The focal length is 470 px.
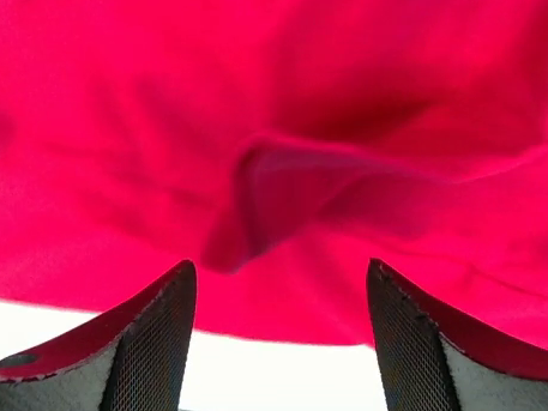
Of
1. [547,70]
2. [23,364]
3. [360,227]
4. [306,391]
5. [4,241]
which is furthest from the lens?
[306,391]

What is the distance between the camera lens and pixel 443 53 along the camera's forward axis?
126 mm

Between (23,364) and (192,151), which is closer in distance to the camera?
(23,364)

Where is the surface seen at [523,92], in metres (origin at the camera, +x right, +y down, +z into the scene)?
(0.069, -0.031, 0.128)

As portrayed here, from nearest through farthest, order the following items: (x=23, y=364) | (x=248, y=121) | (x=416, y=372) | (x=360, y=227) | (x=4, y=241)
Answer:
(x=23, y=364), (x=416, y=372), (x=248, y=121), (x=360, y=227), (x=4, y=241)

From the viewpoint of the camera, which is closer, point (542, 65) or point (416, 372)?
point (416, 372)

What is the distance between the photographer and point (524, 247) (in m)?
0.158

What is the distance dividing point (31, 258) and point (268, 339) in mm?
105

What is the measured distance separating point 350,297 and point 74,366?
0.133 m

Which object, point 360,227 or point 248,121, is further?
point 360,227

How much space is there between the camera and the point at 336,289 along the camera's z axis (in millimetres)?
186

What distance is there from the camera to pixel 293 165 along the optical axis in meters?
0.151

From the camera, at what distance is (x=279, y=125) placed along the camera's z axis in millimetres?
143

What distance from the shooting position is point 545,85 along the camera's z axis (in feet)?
0.408

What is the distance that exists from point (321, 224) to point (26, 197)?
109 mm

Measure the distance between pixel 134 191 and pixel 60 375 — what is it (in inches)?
4.30

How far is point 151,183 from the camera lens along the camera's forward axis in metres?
0.164

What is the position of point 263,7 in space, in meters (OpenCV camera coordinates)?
(-0.003, -0.053, 0.125)

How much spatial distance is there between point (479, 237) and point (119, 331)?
12.2 cm

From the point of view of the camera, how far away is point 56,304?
212mm

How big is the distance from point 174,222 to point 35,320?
0.335ft

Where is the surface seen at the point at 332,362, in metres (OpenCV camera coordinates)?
(0.027, 0.073, 0.218)

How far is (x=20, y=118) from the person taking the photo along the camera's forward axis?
154mm
